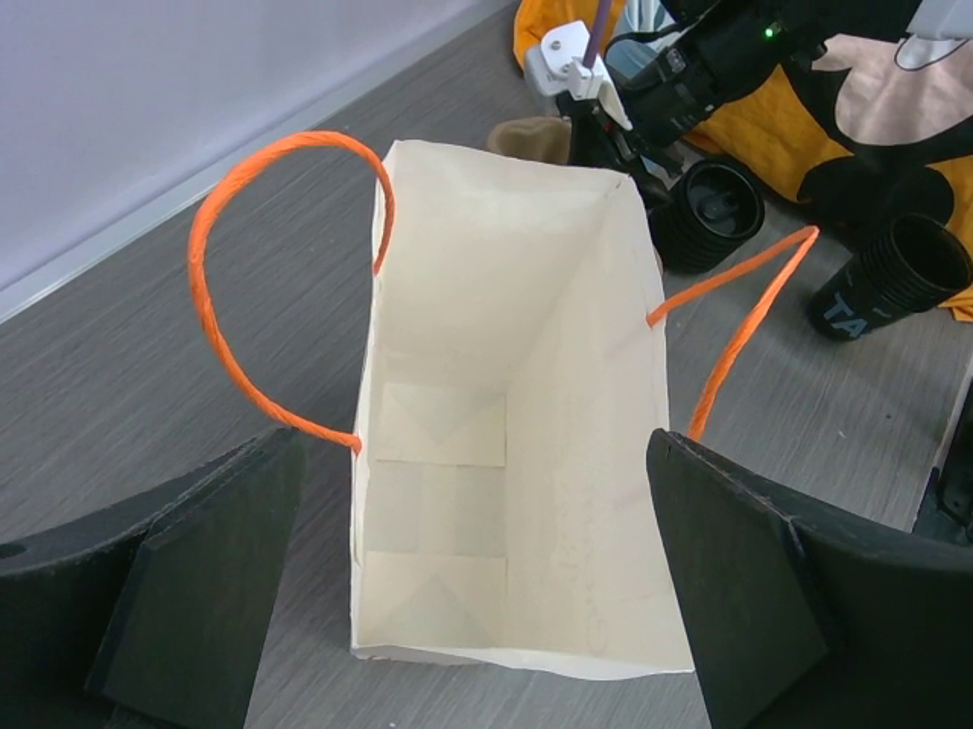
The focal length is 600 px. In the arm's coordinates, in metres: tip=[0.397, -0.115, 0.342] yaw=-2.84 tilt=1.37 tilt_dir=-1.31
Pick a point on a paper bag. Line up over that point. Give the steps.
Paper bag: pixel (508, 545)
Spot straight below the gripper: (391, 598)
Error right in the image ≈ 0.088 m
Error up in the image ≈ 0.040 m
Image right, in the arm's axes = (cos(yaw), sin(yaw)) = (cos(-2.84), sin(-2.84)) = (-0.955, -0.297)
Image up, in the arm's axes = (-sin(yaw), cos(yaw)) = (0.297, -0.955)
Move = error right × image right + error up × image up = 0.088 × (-0.955, -0.297) + 0.040 × (0.297, -0.955) = (-0.072, -0.064) m
Target = tip + move = (0.397, -0.115) + (-0.072, -0.064) = (0.325, -0.179) m
Distance to move = √((-0.072)² + (-0.064)²) = 0.096 m
Lined up to begin with (within 0.02 m)? 0.096 ≥ 0.02, so no
